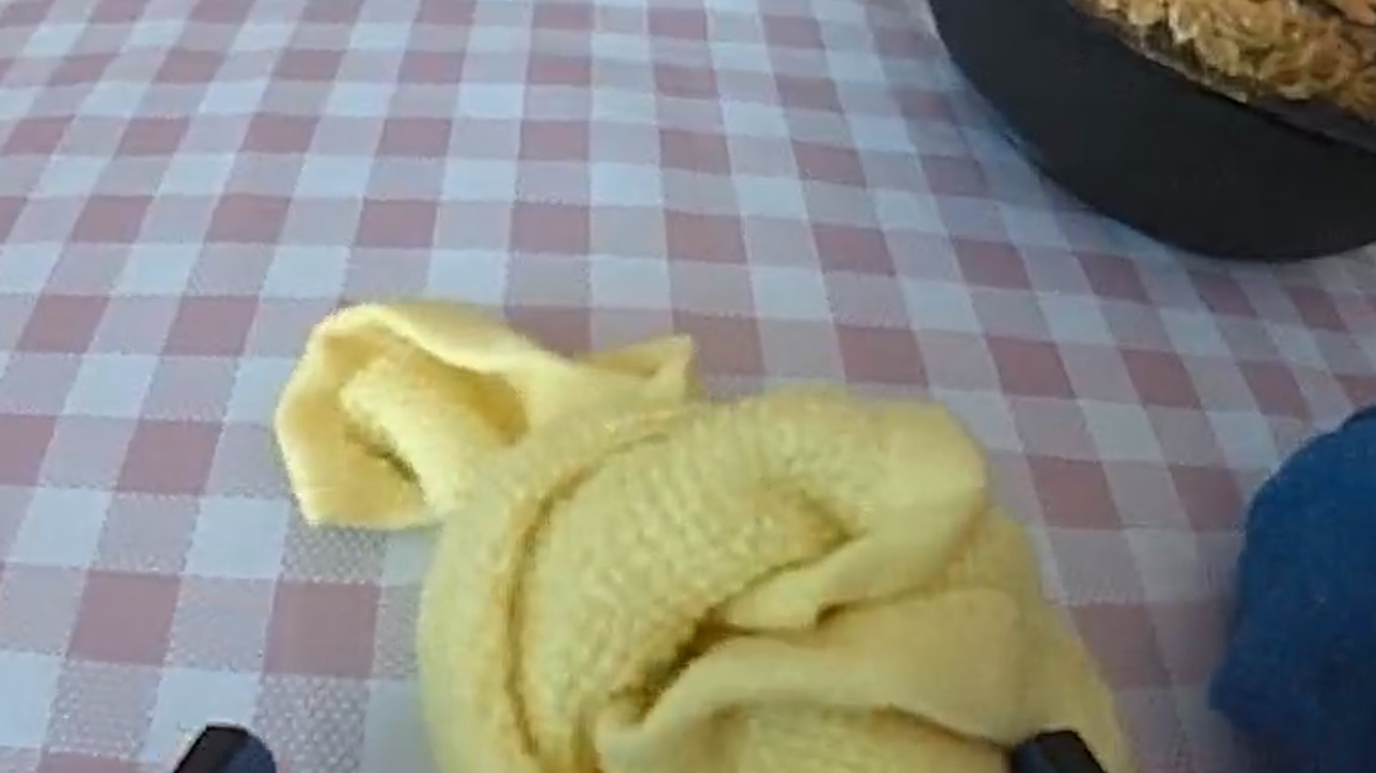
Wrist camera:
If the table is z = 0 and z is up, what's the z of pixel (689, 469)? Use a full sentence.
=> Relative to the table, the height of pixel (689, 469) is 2.0 in.
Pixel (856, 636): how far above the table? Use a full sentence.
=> Measured up from the table, pixel (856, 636) is at 1.9 in.
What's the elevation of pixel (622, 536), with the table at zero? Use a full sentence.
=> Measured up from the table, pixel (622, 536) is at 1.9 in.
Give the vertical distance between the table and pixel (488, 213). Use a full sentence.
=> Pixel (488, 213) is 0.0 in above the table.
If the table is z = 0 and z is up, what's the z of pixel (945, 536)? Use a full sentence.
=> Relative to the table, the height of pixel (945, 536) is 2.0 in.
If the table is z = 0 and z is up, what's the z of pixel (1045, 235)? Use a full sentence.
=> Relative to the table, the height of pixel (1045, 235) is 0.0 in.
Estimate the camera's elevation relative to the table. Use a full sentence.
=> The camera is 5.0 in above the table.
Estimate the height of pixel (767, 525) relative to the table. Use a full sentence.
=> Measured up from the table, pixel (767, 525) is at 2.0 in.
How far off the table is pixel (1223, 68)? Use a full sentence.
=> Measured up from the table, pixel (1223, 68) is at 2.2 in.
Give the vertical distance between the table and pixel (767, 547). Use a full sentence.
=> Pixel (767, 547) is 2.0 in above the table.
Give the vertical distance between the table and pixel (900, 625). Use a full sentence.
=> Pixel (900, 625) is 1.9 in above the table.
